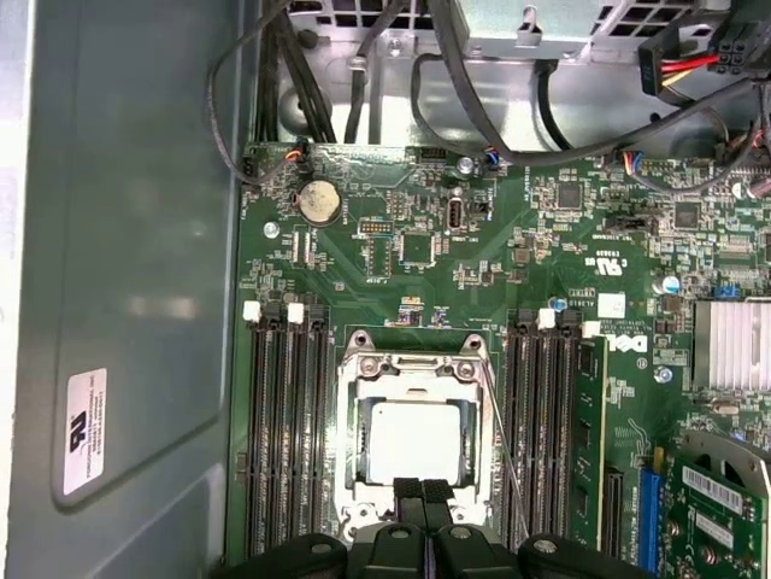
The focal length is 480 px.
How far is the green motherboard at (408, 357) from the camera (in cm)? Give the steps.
True size ≈ 22.6 cm
Opposite edges: (235, 352), (693, 366)
Apparent size = sqrt((693 - 235)^2 + (366 - 352)^2) = 458 px
Depth = focal length * true size / apparent size = 480 * 22.6 / 458 = 23.7 cm
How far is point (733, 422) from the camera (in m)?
0.230
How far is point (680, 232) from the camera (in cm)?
23.3
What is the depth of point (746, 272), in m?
0.232
